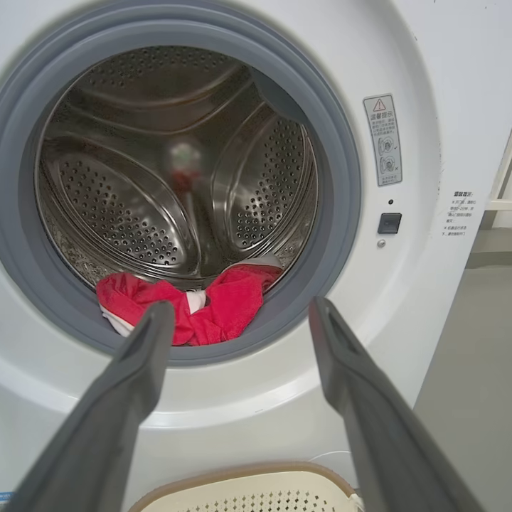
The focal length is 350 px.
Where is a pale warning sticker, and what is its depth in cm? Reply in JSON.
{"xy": [380, 105], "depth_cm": 29.3}
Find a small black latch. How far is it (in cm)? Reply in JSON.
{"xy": [390, 221], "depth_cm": 34.5}
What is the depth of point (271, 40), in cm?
25.4
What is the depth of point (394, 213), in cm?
34.2
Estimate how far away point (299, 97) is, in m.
0.28
